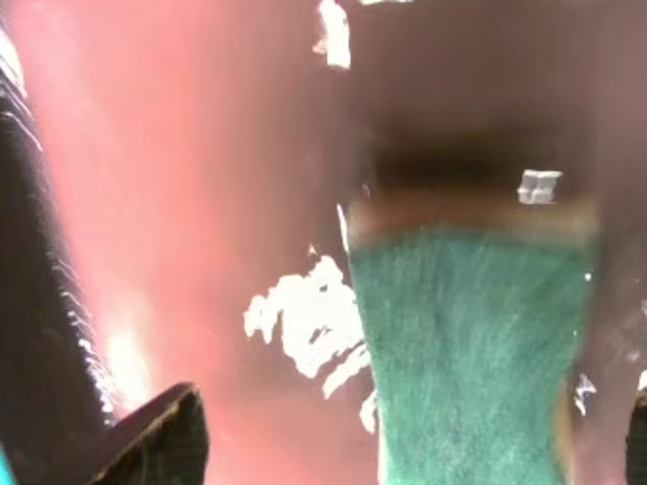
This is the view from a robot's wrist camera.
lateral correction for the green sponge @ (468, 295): right
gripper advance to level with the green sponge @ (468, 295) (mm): 57
